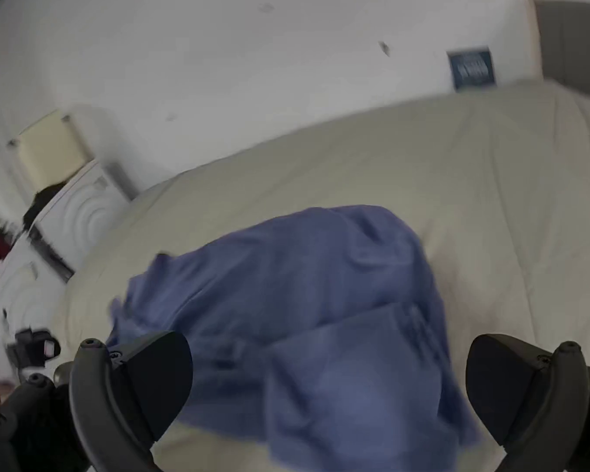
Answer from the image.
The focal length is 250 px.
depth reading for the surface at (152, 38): 741 millimeters
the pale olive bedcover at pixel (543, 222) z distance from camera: 216 millimeters
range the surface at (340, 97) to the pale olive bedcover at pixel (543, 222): 798 millimeters
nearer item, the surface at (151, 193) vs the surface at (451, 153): the surface at (451, 153)
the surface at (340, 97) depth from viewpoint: 809 millimeters
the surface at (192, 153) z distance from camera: 1128 millimeters
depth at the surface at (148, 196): 1236 millimeters
